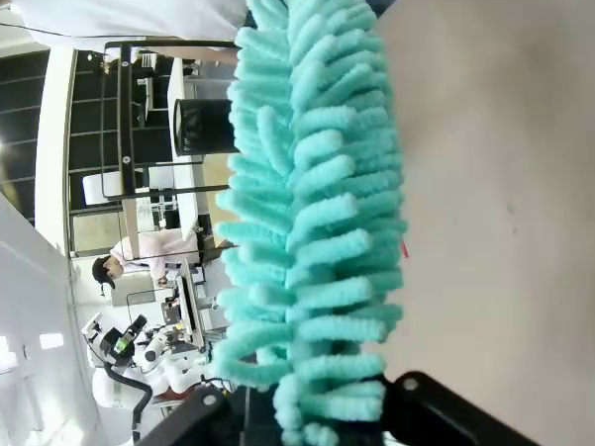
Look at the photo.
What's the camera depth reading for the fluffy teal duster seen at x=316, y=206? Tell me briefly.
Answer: Around 4.1 inches.
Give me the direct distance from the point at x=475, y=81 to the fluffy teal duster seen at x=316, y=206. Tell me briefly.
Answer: Around 13.0 inches.
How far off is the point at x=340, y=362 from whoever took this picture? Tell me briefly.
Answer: Maybe 3.7 inches.
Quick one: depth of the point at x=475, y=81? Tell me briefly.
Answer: 13.0 inches or so.
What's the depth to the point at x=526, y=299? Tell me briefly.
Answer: 12.1 inches or so.
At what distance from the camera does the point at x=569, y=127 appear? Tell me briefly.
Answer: Estimated at 9.6 inches.
